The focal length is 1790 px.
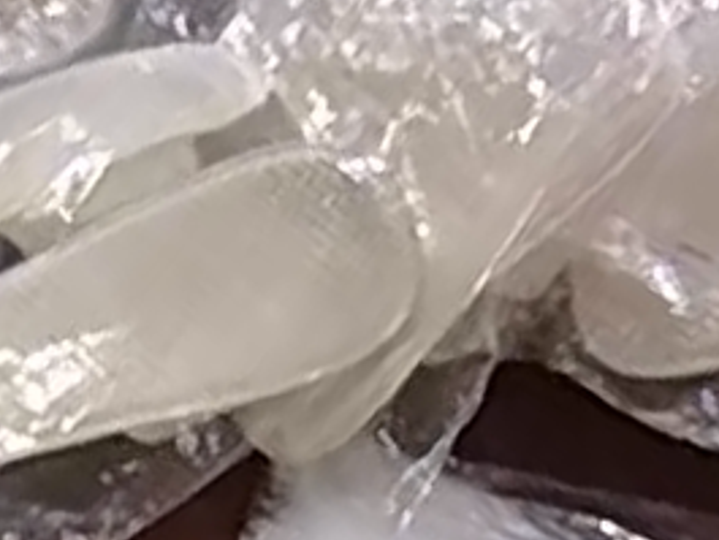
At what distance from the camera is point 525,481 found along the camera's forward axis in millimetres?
701

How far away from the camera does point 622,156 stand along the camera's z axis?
0.674 m

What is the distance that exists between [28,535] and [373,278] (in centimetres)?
16.0

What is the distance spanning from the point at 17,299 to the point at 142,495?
0.094 m

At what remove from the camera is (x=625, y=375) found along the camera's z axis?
685 millimetres

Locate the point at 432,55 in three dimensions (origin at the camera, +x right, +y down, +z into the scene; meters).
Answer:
(0.029, -0.087, 0.724)

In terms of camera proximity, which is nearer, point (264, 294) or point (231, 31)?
point (264, 294)

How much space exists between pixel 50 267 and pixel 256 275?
0.260 ft

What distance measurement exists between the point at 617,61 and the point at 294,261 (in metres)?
0.144

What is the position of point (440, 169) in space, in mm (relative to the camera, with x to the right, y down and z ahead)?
(32, -39, 698)

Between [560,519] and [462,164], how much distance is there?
0.141 m

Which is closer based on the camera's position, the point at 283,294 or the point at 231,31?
the point at 283,294

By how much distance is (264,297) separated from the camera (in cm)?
68.0

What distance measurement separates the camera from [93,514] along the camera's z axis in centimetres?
64.3

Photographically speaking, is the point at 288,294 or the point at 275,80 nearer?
the point at 288,294

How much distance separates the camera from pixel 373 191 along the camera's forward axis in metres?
0.696

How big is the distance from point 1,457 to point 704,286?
0.272m

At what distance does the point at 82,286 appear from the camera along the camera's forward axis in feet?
2.229

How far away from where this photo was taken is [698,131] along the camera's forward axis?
0.690 meters

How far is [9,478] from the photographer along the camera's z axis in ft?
2.184

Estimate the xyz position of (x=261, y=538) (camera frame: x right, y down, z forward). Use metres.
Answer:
(-0.037, 0.101, 0.668)
